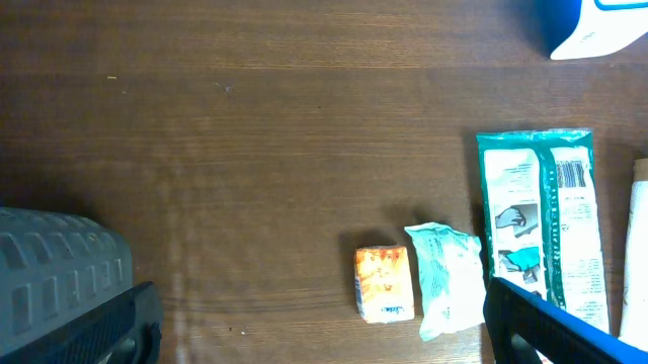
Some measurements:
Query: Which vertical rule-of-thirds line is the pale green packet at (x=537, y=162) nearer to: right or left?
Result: right
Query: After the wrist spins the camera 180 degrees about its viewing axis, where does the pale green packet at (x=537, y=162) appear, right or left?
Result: left
